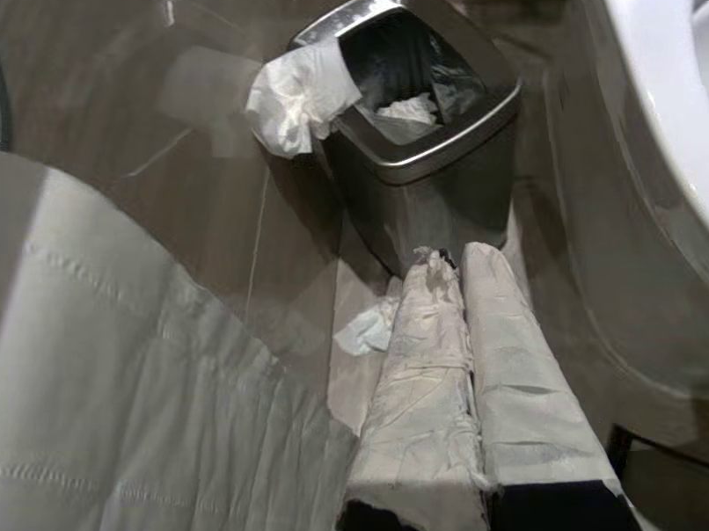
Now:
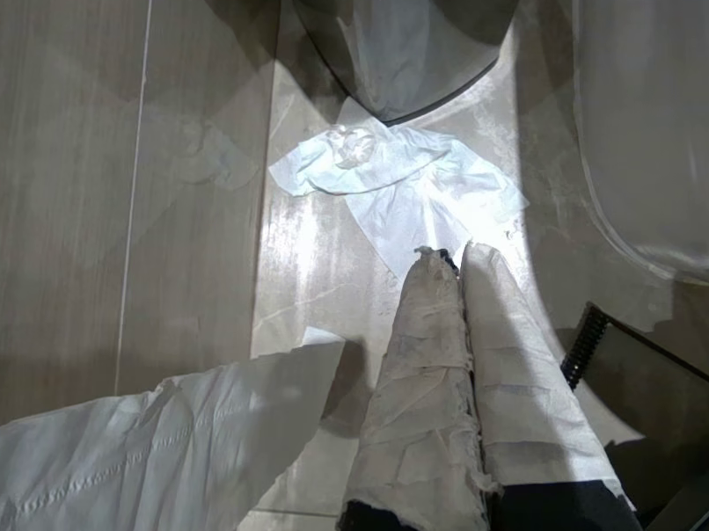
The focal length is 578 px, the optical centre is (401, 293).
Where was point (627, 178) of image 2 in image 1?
[621, 311]
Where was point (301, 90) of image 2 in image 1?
[358, 278]
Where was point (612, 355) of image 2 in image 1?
[646, 475]
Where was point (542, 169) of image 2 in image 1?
[554, 318]
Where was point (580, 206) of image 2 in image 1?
[591, 343]
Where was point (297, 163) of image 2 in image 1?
[356, 330]
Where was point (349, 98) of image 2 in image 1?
[394, 276]
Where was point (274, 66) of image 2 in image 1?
[337, 262]
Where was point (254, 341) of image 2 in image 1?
hidden
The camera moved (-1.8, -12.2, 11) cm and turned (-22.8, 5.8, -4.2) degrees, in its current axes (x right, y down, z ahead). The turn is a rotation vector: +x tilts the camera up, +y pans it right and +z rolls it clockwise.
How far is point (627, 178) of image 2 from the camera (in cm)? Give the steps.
In image 1: (621, 311)
Lens distortion: small
Corrected for the turn = (621, 311) rotated by (22.8, -5.8, 4.2) degrees = (574, 90)
Disparity in y = 90 - 178 = -88 px
Pixels from centre = 90 - 293 = -203 px
Depth = (focal length * move down - pixels from centre * move ahead) / disparity = (578 * (-12.2) - (-203) * 11) / (-88) = (-7051.6 - (-2233)) / (-88) = -4818.6 / (-88) = 54.8 cm
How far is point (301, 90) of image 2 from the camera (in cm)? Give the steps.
In image 1: (358, 278)
Lens distortion: small
Corrected for the turn = (358, 278) rotated by (22.8, -5.8, 4.2) degrees = (301, 24)
Disparity in y = 24 - 90 = -66 px
Pixels from centre = 24 - 293 = -269 px
Depth = (focal length * move down - pixels from centre * move ahead) / disparity = (578 * (-12.2) - (-269) * 11) / (-66) = (-7051.6 - (-2959)) / (-66) = -4092.6 / (-66) = 62.0 cm
